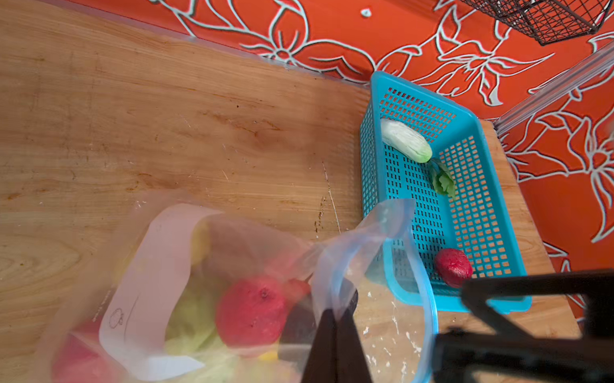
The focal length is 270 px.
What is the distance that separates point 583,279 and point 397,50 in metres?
0.514

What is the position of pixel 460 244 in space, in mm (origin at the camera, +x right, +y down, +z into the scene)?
(289, 91, 485)

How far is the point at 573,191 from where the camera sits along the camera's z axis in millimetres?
610

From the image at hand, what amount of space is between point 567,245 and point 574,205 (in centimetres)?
9.6

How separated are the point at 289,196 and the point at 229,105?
0.567 feet

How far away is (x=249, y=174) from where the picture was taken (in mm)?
412

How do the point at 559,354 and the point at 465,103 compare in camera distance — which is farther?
the point at 465,103

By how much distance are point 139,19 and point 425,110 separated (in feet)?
1.738

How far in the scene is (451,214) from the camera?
513 mm

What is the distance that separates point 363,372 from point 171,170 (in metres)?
0.370

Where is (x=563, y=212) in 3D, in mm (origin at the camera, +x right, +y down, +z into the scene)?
(661, 51, 631)

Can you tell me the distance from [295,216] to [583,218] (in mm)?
712

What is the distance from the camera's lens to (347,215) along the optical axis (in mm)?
446

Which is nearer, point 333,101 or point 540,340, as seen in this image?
point 540,340

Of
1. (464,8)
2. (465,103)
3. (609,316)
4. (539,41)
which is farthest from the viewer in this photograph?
(465,103)

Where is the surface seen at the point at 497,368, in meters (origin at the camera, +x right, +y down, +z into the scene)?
(0.067, 0.058, 0.093)

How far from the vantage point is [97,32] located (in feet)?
1.345

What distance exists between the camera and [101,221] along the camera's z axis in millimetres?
331

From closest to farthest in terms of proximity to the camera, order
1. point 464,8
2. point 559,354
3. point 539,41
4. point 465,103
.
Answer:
point 559,354 → point 539,41 → point 464,8 → point 465,103

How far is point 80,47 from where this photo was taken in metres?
0.394

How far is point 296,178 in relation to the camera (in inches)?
17.25

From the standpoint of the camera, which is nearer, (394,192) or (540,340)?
(540,340)

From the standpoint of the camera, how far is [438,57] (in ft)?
1.800
